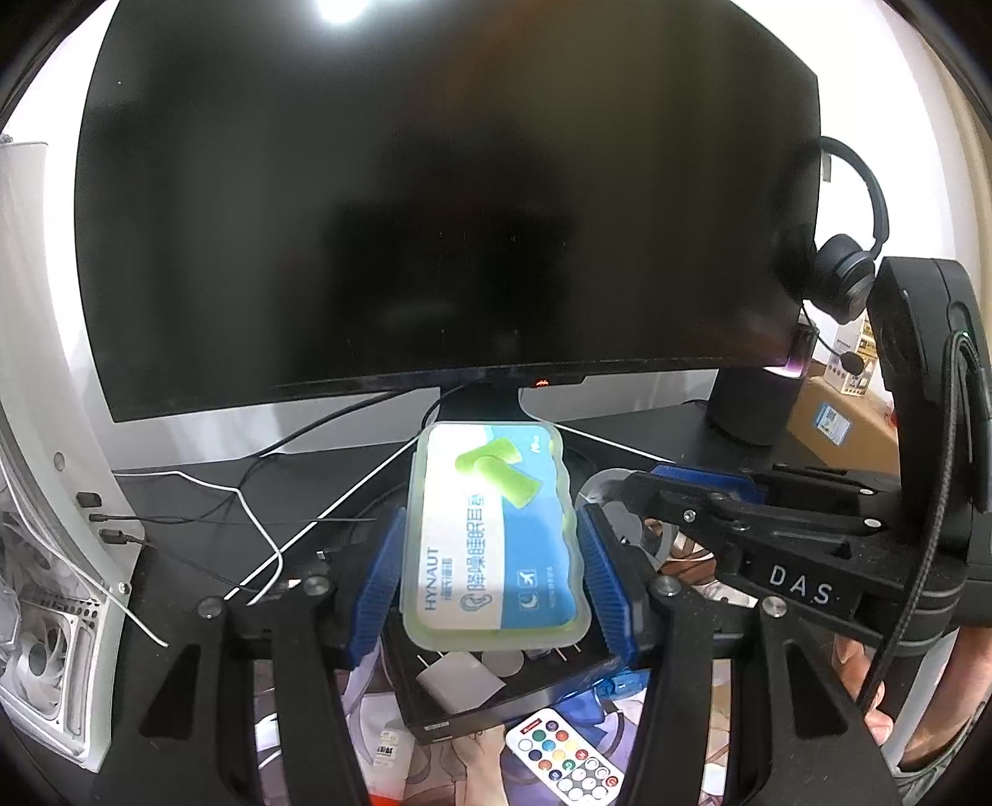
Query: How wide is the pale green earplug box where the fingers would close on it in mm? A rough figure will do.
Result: 51 mm
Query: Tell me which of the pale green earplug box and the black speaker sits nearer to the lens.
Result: The pale green earplug box
